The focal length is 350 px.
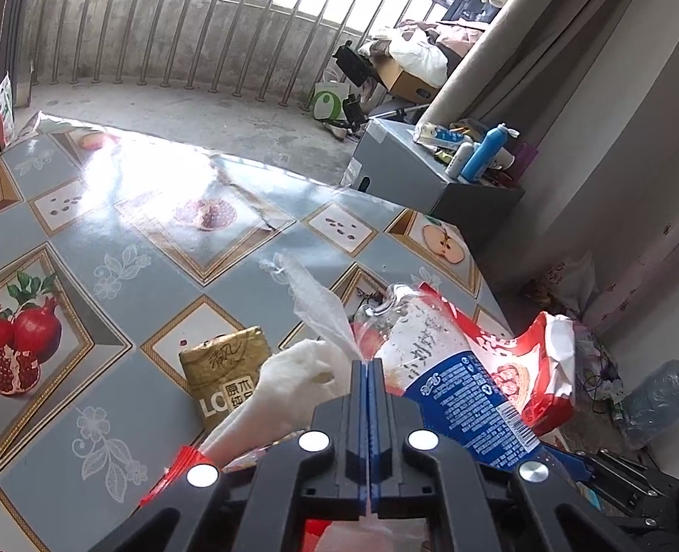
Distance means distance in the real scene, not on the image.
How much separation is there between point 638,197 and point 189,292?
1761mm

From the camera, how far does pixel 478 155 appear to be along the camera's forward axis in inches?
34.08

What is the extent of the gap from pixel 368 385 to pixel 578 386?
1.39 m

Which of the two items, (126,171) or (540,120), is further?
(540,120)

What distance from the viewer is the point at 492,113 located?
3.819 ft

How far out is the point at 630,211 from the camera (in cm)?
120.1

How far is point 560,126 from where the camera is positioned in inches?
42.49

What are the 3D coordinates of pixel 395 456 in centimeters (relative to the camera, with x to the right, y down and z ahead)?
(1.3, 4.4, 7.7)

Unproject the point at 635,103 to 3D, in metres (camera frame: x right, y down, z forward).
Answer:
(1.001, -0.610, 0.772)

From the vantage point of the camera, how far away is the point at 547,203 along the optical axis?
115.0cm

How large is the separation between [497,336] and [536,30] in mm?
1217

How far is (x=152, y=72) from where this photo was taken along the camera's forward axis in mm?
1519

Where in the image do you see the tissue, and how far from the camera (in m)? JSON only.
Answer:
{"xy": [280, 382], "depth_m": 0.169}

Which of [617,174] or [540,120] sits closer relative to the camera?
[617,174]

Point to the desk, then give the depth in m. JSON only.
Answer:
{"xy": [75, 247], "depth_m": 0.229}

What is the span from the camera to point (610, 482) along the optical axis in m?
0.13

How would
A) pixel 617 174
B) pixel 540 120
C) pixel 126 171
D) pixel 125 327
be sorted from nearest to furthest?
1. pixel 125 327
2. pixel 126 171
3. pixel 617 174
4. pixel 540 120

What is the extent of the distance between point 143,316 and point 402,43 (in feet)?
4.58

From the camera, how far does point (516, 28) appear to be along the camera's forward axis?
87.3 centimetres
